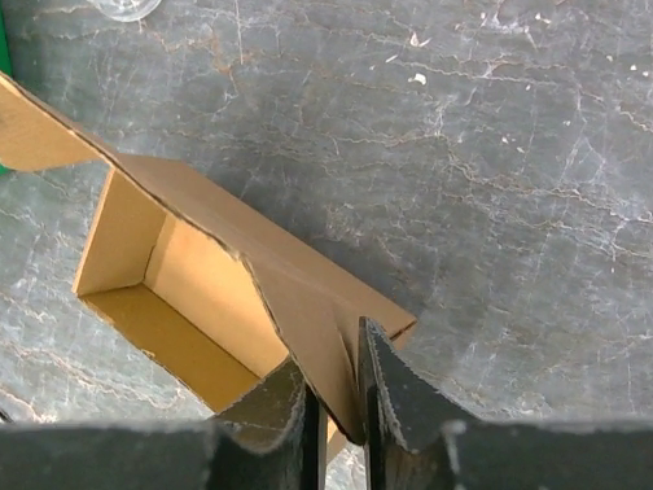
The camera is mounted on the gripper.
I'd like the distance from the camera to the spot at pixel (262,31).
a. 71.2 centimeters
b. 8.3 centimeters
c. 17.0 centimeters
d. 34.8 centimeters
d
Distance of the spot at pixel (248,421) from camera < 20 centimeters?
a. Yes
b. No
a
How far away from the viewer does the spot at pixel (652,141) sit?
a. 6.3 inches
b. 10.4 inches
b
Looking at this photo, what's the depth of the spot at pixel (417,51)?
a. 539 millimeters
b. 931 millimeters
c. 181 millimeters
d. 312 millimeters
d
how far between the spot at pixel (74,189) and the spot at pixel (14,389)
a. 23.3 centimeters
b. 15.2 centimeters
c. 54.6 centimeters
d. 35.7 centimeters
b
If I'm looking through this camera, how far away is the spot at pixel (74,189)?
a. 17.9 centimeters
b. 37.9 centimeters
b
